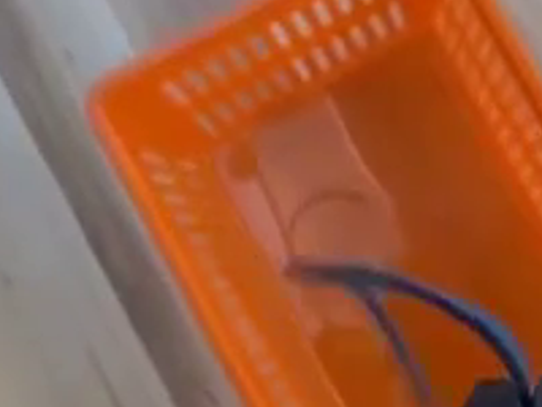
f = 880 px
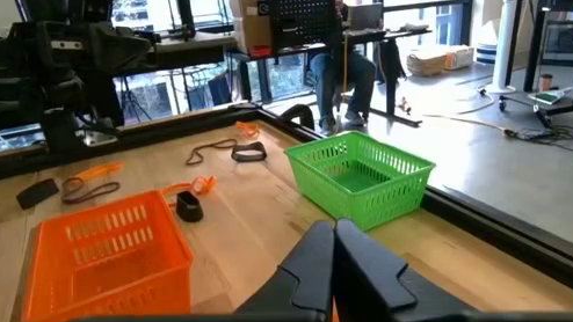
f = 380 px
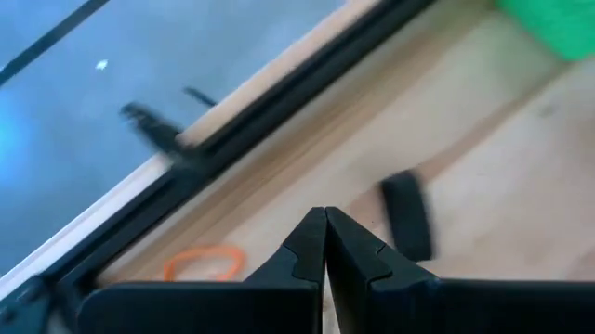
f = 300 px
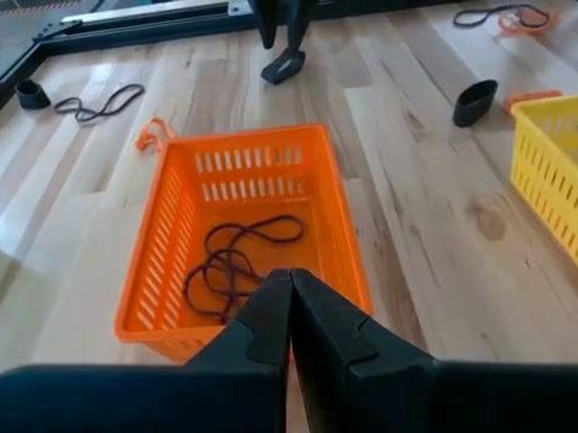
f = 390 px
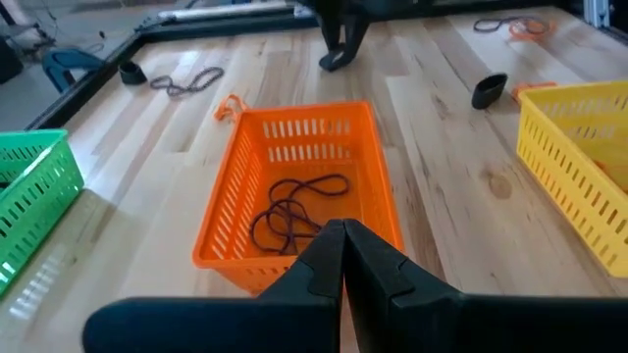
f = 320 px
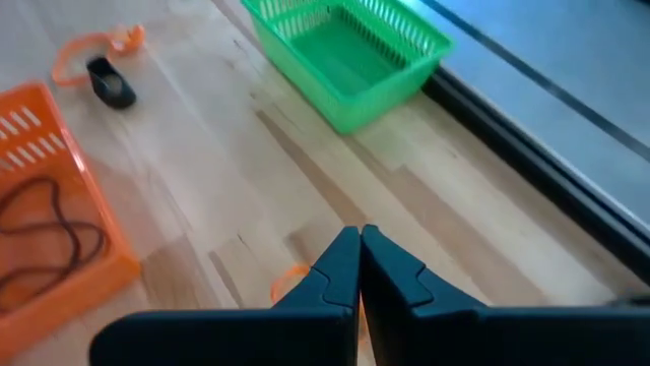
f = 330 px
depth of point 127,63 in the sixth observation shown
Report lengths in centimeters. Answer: About 30.9 cm from the camera.
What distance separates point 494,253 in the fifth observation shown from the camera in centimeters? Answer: I'd say 21.8 cm.
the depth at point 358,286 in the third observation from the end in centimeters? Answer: It's roughly 17.3 cm from the lens.
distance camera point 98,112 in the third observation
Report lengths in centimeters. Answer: Roughly 118.8 cm from the viewpoint.
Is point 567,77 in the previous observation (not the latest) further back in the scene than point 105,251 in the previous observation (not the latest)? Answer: Yes
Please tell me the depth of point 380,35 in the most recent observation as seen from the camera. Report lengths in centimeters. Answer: I'd estimate 31.2 cm.
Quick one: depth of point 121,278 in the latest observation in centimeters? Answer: The camera is 19.5 cm from point 121,278 in the latest observation.
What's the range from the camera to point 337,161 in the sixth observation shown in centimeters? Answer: Depth: 26.6 cm.
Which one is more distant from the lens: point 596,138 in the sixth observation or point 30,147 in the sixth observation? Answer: Looks like point 596,138 in the sixth observation.
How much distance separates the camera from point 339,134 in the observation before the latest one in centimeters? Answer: The depth is 28.0 cm.
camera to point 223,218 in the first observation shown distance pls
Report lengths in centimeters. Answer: I'd say 29.7 cm.
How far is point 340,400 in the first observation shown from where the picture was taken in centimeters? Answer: Somewhere near 28.7 cm.
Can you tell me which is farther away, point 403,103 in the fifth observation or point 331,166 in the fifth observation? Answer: Point 403,103 in the fifth observation is deeper.
